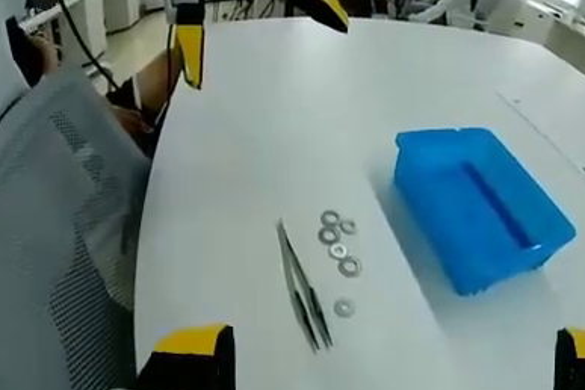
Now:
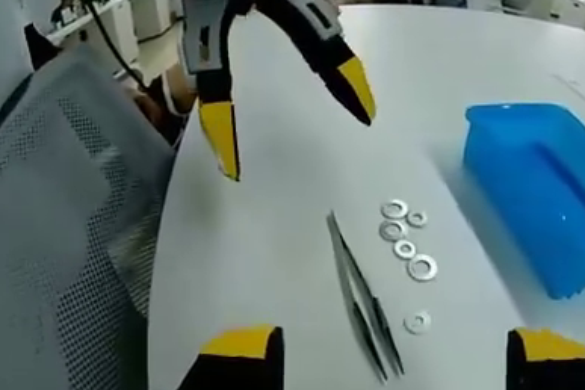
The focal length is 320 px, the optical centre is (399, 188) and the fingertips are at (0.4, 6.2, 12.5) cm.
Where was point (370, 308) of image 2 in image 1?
[308, 295]
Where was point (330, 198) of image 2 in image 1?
[278, 206]
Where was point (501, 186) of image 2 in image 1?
[421, 202]
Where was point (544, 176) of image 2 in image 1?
[467, 191]
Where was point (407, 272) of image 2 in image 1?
[339, 269]
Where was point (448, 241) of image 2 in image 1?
[374, 245]
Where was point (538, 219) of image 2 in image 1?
[453, 230]
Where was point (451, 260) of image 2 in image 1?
[376, 260]
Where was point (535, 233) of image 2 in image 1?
[449, 241]
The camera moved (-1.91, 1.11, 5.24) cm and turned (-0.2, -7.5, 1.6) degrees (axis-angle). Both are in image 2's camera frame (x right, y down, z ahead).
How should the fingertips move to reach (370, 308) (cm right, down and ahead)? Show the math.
Match in image 1: (308, 295)
Lens distortion: too large to triangulate
Depth ~ 17.9 cm
Right of the camera ~ -1.7 cm
Down from the camera ~ 7.1 cm
Offset = (right, down, depth) - fingertips = (-1.7, 7.1, 17.9) - (0.4, 6.2, 12.5) = (-2.1, 0.9, 5.4) cm
Between the fingers? no
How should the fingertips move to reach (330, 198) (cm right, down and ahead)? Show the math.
Match in image 1: (278, 206)
Lens distortion: small
Without the rotation = (278, 206) rotated by (0.2, 7.5, -1.6) degrees = (324, 207)
Disparity in y = 207 - 198 = 9 px, too small to triangulate
Depth ~ 23.9 cm
Right of the camera ~ -5.3 cm
Down from the camera ~ 0.8 cm
Offset = (right, down, depth) - fingertips = (-5.3, 0.8, 23.9) - (0.4, 6.2, 12.5) = (-5.7, -5.4, 11.4) cm
Between the fingers? no
